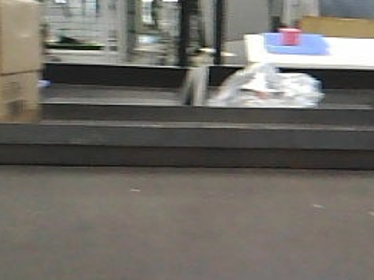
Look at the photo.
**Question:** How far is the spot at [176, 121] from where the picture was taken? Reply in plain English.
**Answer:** The camera is 1.5 meters from the spot at [176, 121].

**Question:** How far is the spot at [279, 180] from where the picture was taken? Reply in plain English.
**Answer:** The camera is 1.2 meters from the spot at [279, 180].

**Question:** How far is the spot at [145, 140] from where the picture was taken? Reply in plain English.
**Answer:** The camera is 1.3 meters from the spot at [145, 140].

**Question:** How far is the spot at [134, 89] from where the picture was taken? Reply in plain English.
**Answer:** The camera is 1.9 meters from the spot at [134, 89].

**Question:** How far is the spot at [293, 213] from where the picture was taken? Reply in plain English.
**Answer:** The camera is 1.1 meters from the spot at [293, 213].

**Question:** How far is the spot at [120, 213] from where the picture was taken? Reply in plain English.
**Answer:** The camera is 1.1 meters from the spot at [120, 213].

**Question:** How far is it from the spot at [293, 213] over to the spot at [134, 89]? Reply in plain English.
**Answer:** About 0.9 meters, straight-line.

